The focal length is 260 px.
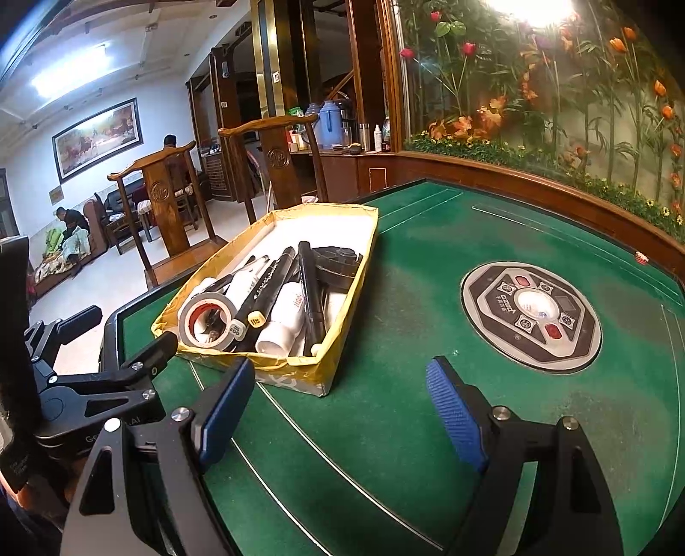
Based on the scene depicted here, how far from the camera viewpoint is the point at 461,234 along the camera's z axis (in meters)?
0.408

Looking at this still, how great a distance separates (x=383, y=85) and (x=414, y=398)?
1.853m

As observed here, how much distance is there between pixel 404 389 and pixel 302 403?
80mm

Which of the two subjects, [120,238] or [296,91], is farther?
[120,238]

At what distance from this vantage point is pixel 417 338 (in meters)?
0.234

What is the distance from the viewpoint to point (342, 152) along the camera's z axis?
1.519m

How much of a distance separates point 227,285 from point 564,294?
42.0 cm

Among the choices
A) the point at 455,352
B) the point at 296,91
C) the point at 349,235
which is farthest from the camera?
the point at 296,91

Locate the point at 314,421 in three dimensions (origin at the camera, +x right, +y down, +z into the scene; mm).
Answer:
(-20, 99, 176)

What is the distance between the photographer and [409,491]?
0.408 ft

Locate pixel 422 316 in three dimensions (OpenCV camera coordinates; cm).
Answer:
(8.2, 3.0, 25.6)

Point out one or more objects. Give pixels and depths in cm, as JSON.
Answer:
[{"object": "grey octagonal control panel", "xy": [531, 316], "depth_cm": 23.3}]

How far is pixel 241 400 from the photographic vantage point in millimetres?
94

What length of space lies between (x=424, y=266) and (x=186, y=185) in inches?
138.09

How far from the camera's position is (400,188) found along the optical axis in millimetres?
637

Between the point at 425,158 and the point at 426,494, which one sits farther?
the point at 425,158

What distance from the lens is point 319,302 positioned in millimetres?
236

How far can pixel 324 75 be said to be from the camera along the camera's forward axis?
183.9cm
